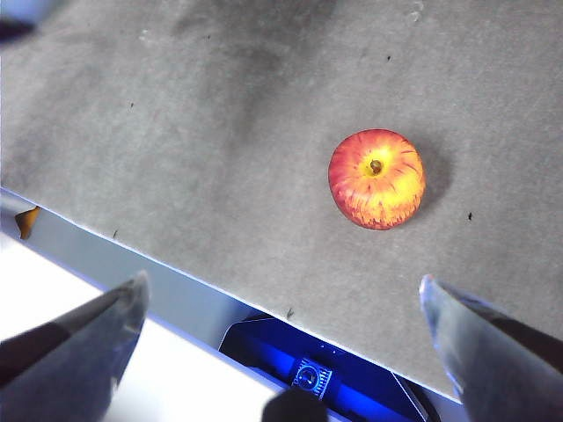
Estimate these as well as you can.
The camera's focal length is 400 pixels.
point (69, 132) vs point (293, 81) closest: Point (293, 81).
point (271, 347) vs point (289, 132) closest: Point (289, 132).
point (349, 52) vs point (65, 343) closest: Point (65, 343).
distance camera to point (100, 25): 0.549 m.
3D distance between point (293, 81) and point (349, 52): 0.062 m.
